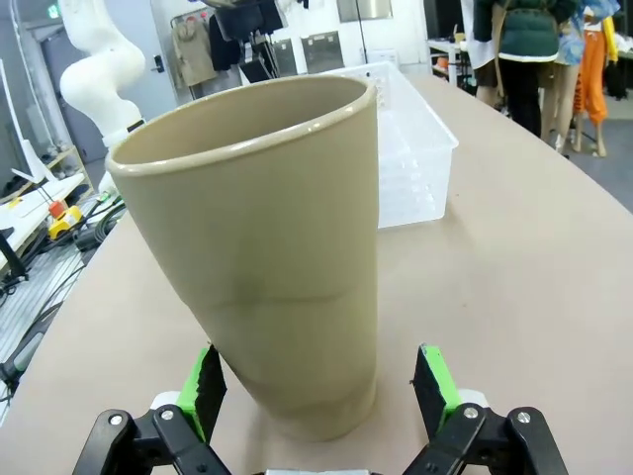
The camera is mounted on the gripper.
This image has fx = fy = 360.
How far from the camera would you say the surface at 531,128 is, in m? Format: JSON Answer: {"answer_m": 1.6}
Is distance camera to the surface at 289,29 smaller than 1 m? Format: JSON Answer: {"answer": false}
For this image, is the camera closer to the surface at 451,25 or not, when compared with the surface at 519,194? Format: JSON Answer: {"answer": false}
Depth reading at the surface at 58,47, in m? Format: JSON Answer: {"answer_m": 3.0}
